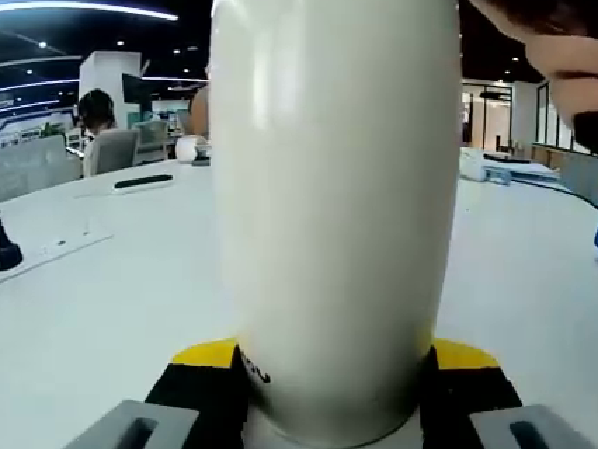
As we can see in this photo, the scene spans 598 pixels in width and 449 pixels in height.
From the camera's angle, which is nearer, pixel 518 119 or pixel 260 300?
pixel 260 300

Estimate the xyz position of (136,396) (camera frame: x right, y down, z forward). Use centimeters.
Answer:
(-7.3, 7.3, 9.8)

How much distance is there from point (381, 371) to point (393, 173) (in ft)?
0.168

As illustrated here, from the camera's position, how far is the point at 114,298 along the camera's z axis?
0.559 feet

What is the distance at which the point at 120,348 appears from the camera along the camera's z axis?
0.412 feet

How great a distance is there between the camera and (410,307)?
6.5 centimetres

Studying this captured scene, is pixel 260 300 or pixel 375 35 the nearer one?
pixel 375 35

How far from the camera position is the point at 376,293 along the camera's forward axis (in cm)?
6.1

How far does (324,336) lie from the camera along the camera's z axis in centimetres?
6.5

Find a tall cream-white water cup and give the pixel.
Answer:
[333,136]

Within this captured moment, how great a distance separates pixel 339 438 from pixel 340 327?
0.049m

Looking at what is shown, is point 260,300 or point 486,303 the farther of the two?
point 486,303

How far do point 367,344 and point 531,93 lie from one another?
6.284 meters

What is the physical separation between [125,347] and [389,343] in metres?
0.135

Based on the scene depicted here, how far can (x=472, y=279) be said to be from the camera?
17.3 cm

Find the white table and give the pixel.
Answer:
(80, 319)

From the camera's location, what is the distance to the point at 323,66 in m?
0.048

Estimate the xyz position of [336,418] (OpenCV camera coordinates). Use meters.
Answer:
(0.008, 0.058, 0.075)

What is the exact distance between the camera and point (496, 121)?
4326mm

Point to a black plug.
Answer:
(3, 251)
